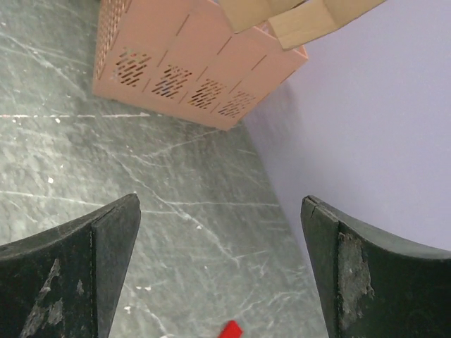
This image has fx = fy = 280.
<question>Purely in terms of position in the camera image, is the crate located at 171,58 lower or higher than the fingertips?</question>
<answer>In the camera image, the crate located at 171,58 appears higher than the fingertips.</answer>
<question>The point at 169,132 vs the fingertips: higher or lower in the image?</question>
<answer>In the image, the point at 169,132 appears higher than the fingertips.</answer>
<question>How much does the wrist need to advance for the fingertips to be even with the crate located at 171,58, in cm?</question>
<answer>The crate located at 171,58 is 37.1 cm ahead.</answer>
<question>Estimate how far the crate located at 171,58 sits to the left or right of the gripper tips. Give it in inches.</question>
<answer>4.0 in left, more or less.</answer>
